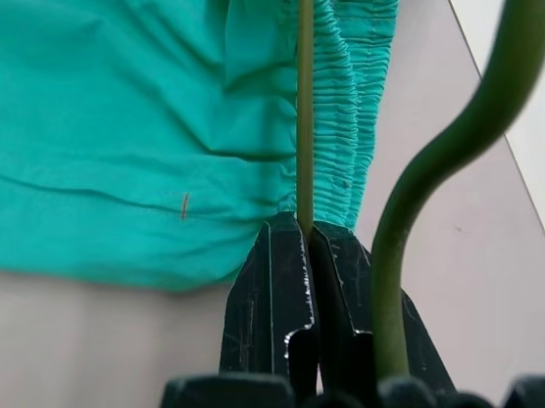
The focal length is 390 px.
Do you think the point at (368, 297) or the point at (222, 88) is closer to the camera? The point at (368, 297) is in front.
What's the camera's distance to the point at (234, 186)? It's about 133 mm away.
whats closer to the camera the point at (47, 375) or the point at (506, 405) It's the point at (506, 405).
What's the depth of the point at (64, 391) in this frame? 131 mm.
